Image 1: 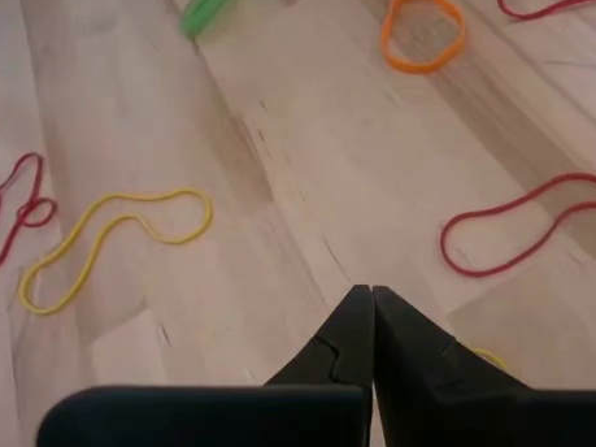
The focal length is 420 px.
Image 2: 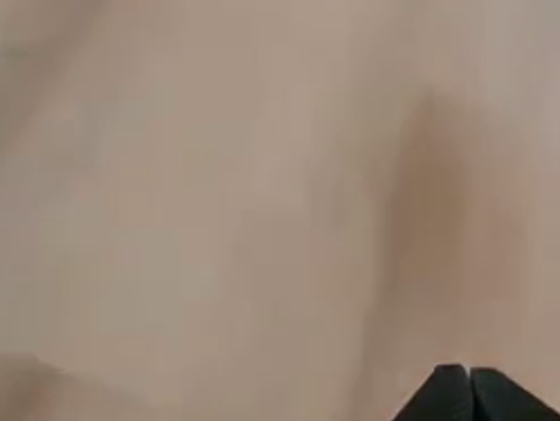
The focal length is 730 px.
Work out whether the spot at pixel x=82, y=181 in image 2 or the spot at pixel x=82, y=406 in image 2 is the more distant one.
spot at pixel x=82, y=181 in image 2

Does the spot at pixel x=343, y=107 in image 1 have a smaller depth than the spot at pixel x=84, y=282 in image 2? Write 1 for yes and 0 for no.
0

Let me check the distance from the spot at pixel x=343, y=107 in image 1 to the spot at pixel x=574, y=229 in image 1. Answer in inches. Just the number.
5.6

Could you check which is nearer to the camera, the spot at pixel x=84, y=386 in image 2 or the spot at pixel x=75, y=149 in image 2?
spot at pixel x=84, y=386 in image 2

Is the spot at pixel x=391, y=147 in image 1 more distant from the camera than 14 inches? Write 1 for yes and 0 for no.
0

